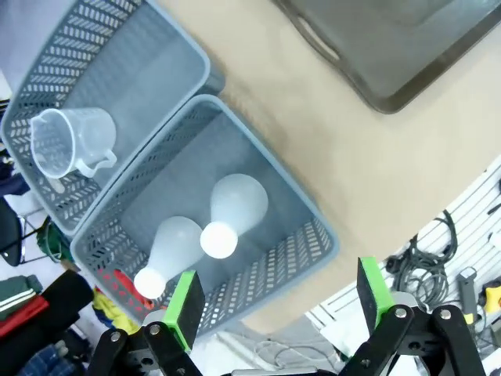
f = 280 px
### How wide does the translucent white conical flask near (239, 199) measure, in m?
0.061 meters

